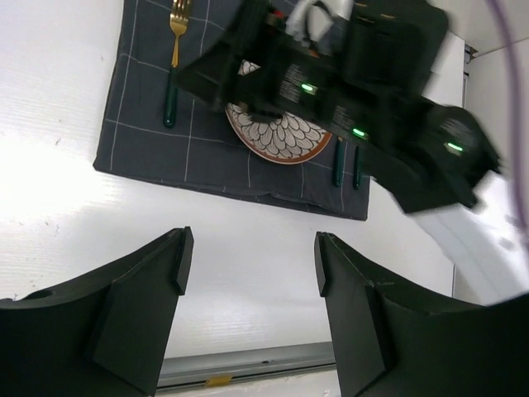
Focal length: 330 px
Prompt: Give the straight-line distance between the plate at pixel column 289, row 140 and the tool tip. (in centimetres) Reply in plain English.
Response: Distance from the fingertips to the plate: 40.1 cm.

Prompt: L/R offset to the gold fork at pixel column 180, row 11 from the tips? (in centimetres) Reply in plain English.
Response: The side offset from the fingertips to the gold fork at pixel column 180, row 11 works out to 11.6 cm to the left.

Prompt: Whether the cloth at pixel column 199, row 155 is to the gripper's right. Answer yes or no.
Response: No

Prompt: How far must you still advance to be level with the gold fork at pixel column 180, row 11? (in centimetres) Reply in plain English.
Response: Only counting the approach direction, the gold fork at pixel column 180, row 11 is forward of the fingertip plane by 41.2 cm.

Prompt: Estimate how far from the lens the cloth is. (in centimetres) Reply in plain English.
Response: The range from the camera to the cloth is 46.0 cm.

